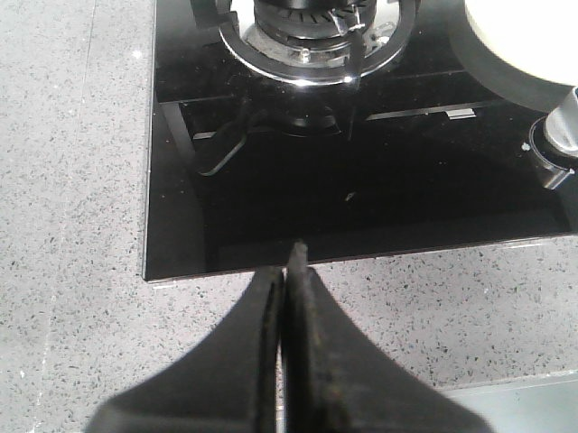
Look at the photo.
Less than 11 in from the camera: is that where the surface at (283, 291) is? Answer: yes
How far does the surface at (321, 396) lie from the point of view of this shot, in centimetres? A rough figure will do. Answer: 7
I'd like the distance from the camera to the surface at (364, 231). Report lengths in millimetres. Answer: 307
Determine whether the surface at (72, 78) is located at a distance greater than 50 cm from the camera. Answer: no
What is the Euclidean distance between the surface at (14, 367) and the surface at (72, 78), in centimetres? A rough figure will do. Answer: 24
